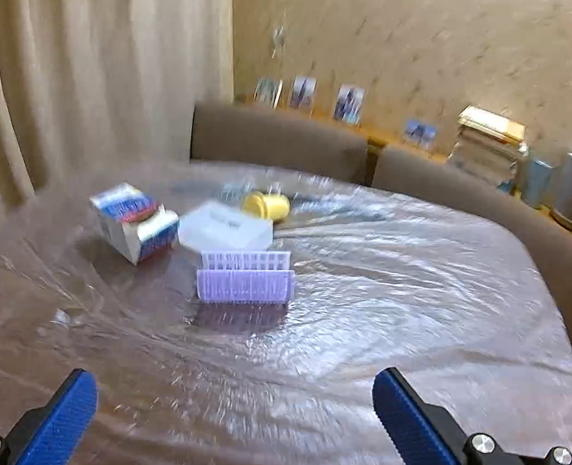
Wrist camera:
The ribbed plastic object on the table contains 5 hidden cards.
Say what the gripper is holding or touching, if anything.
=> Nothing
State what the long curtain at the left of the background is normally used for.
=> It is normally used to cover a window and block light or give privacy.
Is the spot at [173, 92] set back farther from the camera than the lilac ribbed plastic holder at pixel [246, 278]? Return a boolean.
=> true
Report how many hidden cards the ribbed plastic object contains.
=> 5 cards
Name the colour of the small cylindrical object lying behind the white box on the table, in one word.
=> Yellow
